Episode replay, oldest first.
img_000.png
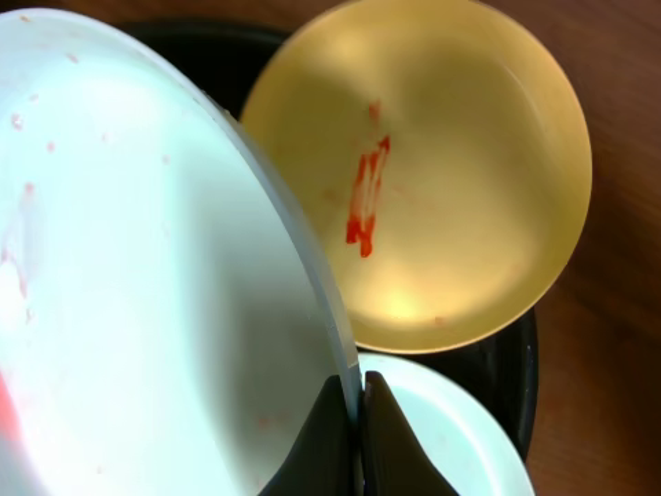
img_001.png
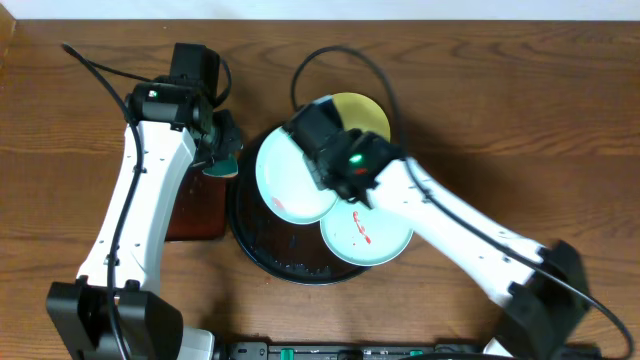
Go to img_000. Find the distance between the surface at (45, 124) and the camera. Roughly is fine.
0.12 m

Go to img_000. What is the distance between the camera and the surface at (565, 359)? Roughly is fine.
0.28 m

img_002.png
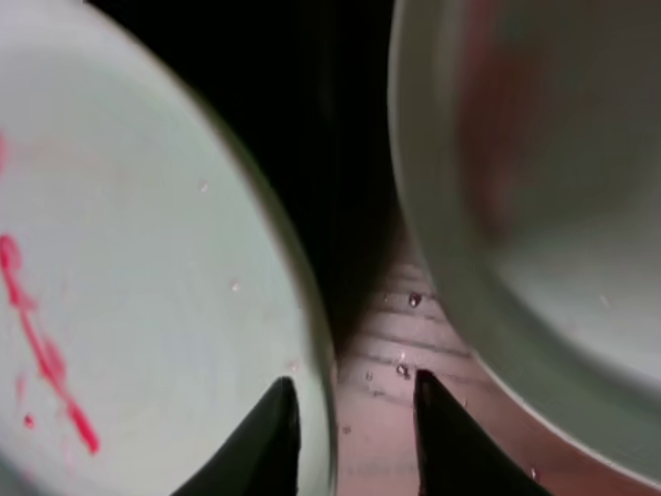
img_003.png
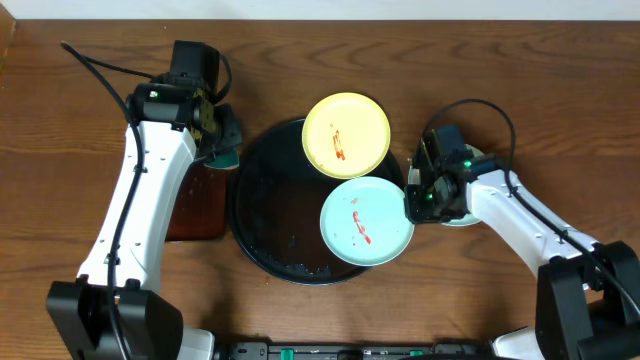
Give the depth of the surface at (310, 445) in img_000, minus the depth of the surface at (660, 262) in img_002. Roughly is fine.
-0.04 m

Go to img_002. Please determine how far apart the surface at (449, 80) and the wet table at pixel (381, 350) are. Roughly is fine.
0.07 m

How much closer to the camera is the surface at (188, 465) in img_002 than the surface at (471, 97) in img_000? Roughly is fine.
0.09 m

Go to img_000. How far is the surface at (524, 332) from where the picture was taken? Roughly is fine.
0.26 m

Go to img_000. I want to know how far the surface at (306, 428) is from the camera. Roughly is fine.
0.07 m

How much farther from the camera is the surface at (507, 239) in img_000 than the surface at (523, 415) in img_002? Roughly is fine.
0.12 m

